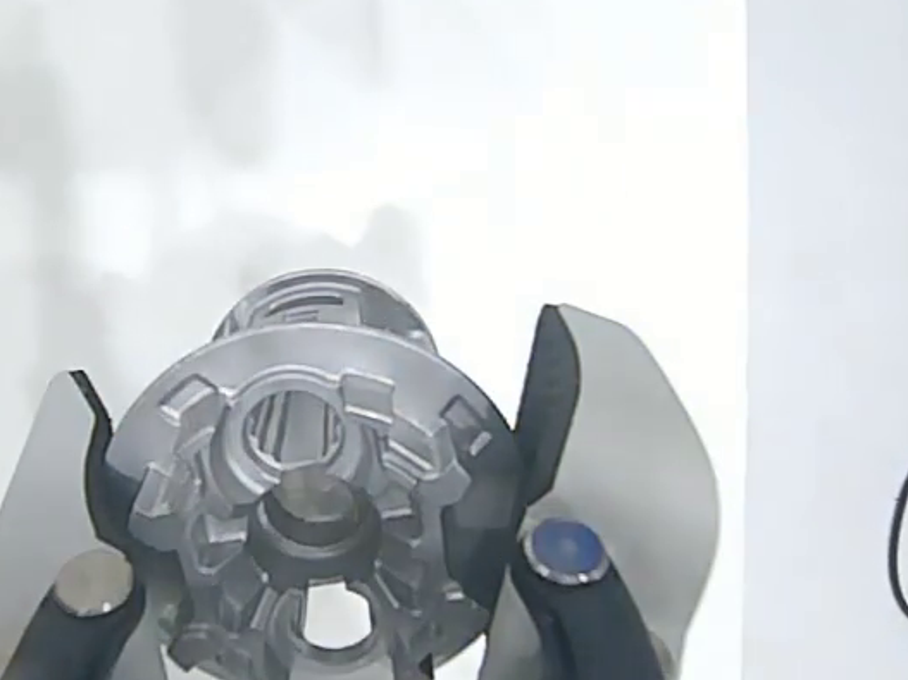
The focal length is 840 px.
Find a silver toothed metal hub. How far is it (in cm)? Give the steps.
Position in the image: (319, 446)
Opposite edges: (180, 361), (452, 656)
Apparent size = sqrt((452 - 180)^2 + (656 - 361)^2) = 401 px
Actual size: about 5.4 cm
Depth = focal length * actual size / apparent size = 840 * 5.4 / 401 = 11.3 cm
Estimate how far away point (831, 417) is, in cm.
79.6
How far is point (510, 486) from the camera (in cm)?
10.4
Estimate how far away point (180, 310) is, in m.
0.20
